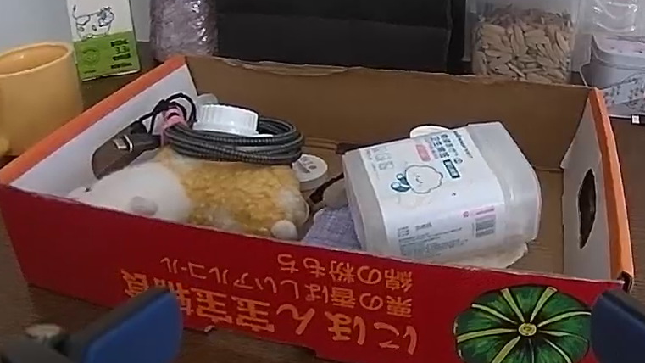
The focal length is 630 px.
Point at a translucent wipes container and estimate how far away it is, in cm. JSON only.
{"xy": [450, 192], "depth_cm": 27.8}
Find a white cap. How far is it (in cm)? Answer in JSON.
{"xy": [214, 116], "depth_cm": 37.5}
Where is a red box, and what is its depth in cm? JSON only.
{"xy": [355, 308], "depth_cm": 26.6}
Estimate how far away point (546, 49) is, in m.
0.572
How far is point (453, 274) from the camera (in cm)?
24.5
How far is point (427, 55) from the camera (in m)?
0.609
